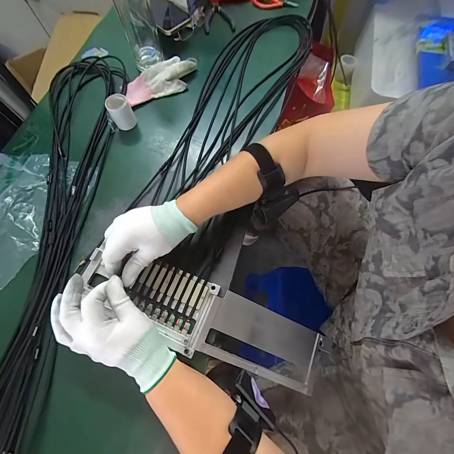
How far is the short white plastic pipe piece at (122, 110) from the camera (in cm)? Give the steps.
Opposite edges: (111, 94), (129, 130)
Physical size ≈ 7.7 cm
Size in the image = √((129 - 111)² + (130 - 94)²) = 40 px
Focal length ≈ 230 px
Depth = focal length · physical size / size in the image = 230 · 7.7 / 40 = 44.3 cm
